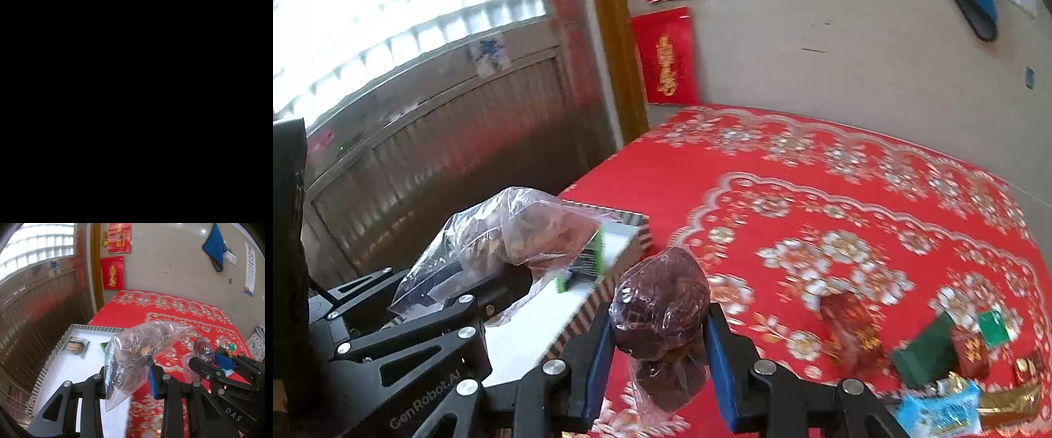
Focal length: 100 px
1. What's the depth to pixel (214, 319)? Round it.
0.44 metres
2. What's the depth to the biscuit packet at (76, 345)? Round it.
0.25 metres
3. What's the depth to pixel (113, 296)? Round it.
0.75 metres
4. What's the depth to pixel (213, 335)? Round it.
0.34 metres
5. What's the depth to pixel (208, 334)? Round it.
0.34 metres
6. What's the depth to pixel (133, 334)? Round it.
0.10 metres
